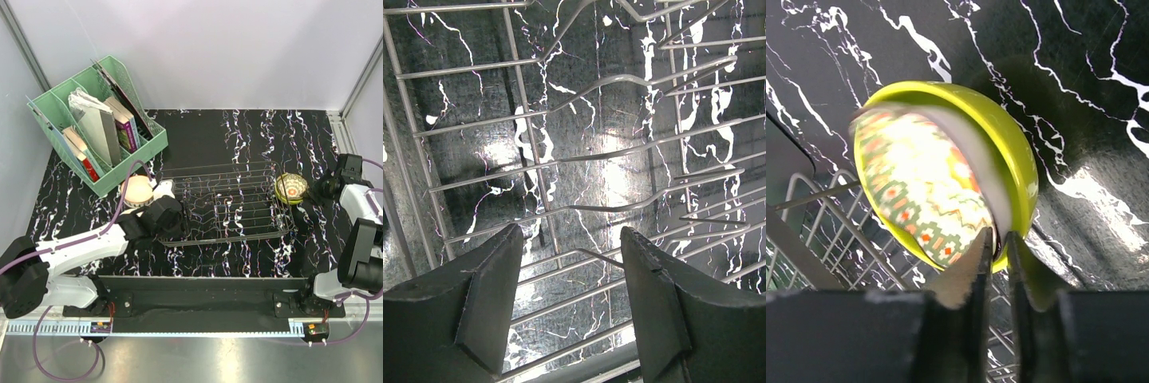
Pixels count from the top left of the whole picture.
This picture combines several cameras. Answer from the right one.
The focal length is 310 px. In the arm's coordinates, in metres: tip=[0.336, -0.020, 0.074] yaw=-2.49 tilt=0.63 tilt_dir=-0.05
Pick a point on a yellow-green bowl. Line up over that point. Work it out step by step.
Yellow-green bowl: pixel (1022, 163)
Spot straight below the gripper: (1000, 235)
Error right in the picture ≈ 0.003 m
Error up in the picture ≈ 0.032 m
Picture right, in the arm's axes = (cos(yaw), sin(yaw)) = (cos(-2.49), sin(-2.49)) = (-0.795, -0.606)
Picture up, in the arm's axes = (-sin(yaw), cos(yaw)) = (0.606, -0.795)
Move = error right × picture right + error up × picture up = 0.003 × (-0.795, -0.606) + 0.032 × (0.606, -0.795) = (0.017, -0.027) m
Target = tip + move = (0.336, -0.020) + (0.017, -0.027) = (0.353, -0.047) m
Length of the move = √(0.017² + (-0.027)²) = 0.032 m
Already lined up (within 0.02 m)? 0.032 ≥ 0.02, so no
